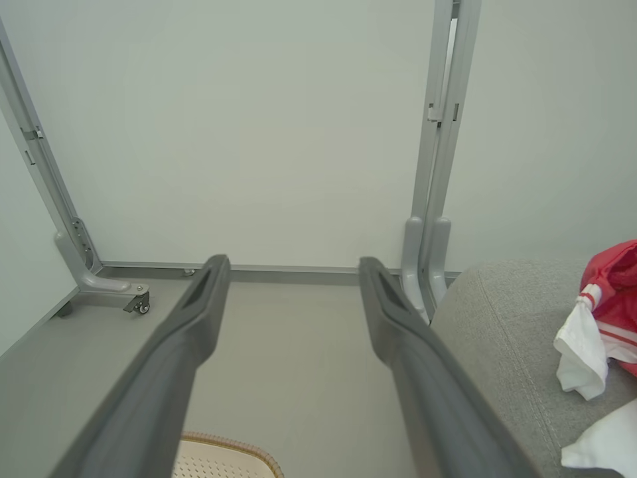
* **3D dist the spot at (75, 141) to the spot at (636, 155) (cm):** 130
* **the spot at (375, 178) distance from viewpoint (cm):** 79
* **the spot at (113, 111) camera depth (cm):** 74
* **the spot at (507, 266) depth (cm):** 47
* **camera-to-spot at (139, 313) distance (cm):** 86
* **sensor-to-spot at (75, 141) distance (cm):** 78
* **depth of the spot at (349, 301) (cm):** 91
